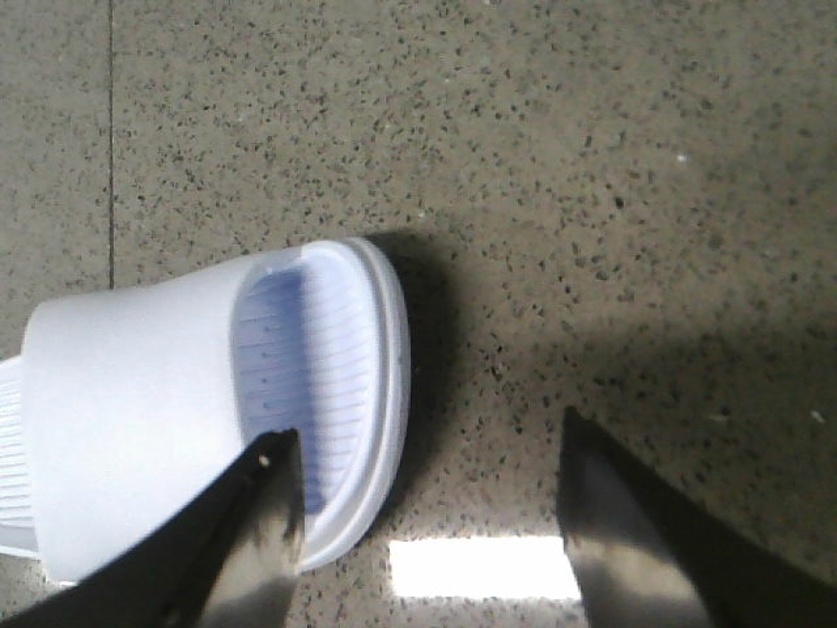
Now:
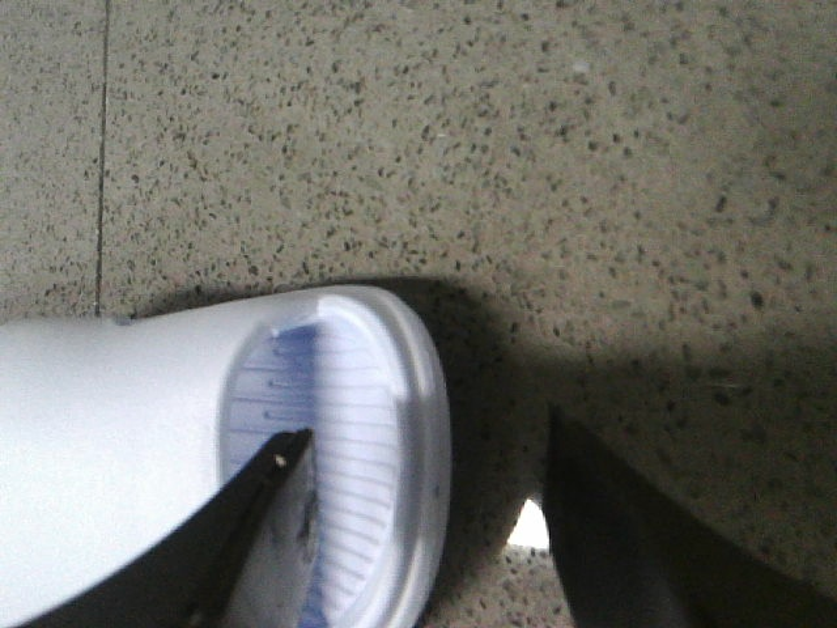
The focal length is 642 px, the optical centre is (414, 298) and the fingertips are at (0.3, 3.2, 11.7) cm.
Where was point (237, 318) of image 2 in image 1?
[235, 265]
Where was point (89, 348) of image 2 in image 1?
[113, 311]
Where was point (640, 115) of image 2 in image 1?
[528, 90]
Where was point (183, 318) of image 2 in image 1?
[189, 278]
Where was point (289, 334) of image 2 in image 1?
[279, 279]
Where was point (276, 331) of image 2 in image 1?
[270, 269]
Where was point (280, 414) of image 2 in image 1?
[275, 351]
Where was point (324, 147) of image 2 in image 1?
[298, 148]
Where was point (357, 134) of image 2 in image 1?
[323, 134]
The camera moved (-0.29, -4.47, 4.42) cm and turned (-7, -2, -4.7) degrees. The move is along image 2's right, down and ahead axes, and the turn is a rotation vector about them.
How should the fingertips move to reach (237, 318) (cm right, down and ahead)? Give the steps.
Same point in image 1: (235, 265)
Lens distortion: small
With the camera's turn undone = (235, 265) rotated by (7, 2, 4.7) degrees = (263, 172)
Parallax in y = 172 − 318 = -146 px
Pixels from centre = 172 − 298 = -126 px
Depth = (focal length × move down − pixels from centre × move ahead) / parallax = (642 × (-4.47) − (-126) × 4.42) / (-146) = (-2869.74 − (-556.92)) / (-146) = -2312.82 / (-146) = 15.8 cm
Right of the camera = (x − centre x) × depth / focal length = (237 − 414) × 15.8 / 642 = -4.4 cm
Down from the camera = (y − centre y) × depth / focal length = (318 − 298) × 15.8 / 642 = 0.5 cm
Offset = (right, down, depth) − fingertips = (-4.4, 0.5, 15.8) − (0.3, 3.2, 11.7) = (-4.7, -2.7, 4.1) cm
Would the fingertips close on that exact spot? no
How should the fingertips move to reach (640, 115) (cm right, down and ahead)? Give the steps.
Same point in image 1: (528, 90)
Lens distortion: small
With the camera's turn undone = (528, 90) rotated by (7, 2, 4.7) degrees = (578, 9)
Parallax in y = 9 − 115 = -106 px
Pixels from centre = 9 − 298 = -289 px
Depth = (focal length × move down − pixels from centre × move ahead) / parallax = (642 × (-4.47) − (-289) × 4.42) / (-106) = (-2869.74 − (-1277.38)) / (-106) = -1592.36 / (-106) = 15.0 cm
Right of the camera = (x − centre x) × depth / focal length = (640 − 414) × 15.0 / 642 = 5.3 cm
Down from the camera = (y − centre y) × depth / focal length = (115 − 298) × 15.0 / 642 = -4.3 cm
Offset = (right, down, depth) − fingertips = (5.3, -4.3, 15.0) − (0.3, 3.2, 11.7) = (5.0, -7.5, 3.3) cm
Would the fingertips close on that exact spot? no
